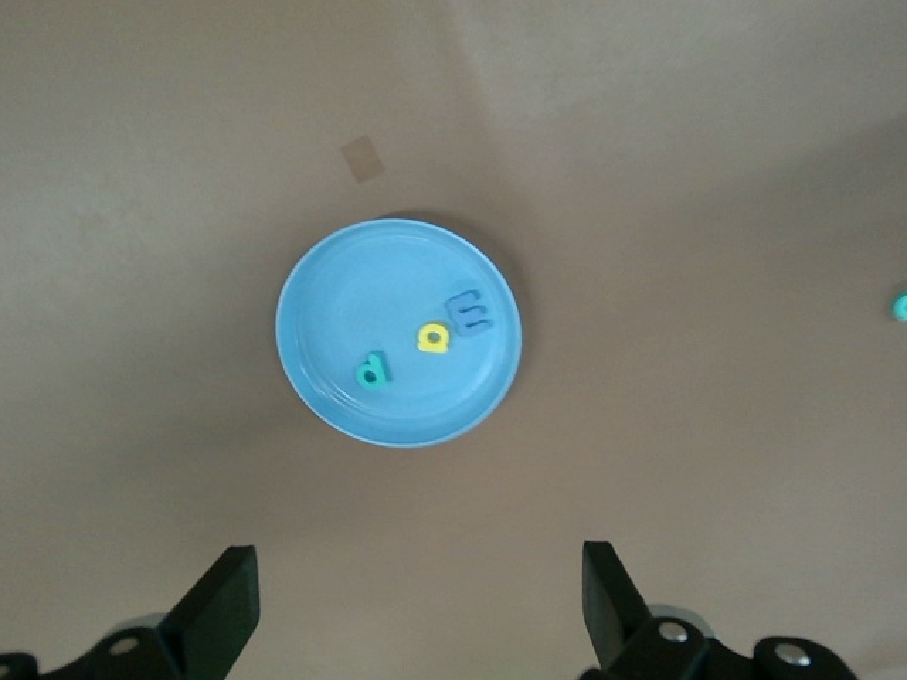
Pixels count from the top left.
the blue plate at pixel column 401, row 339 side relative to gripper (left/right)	Left.
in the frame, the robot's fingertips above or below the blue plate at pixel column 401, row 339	Below.
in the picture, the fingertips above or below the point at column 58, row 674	Above.
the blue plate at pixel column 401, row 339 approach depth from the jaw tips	12in.
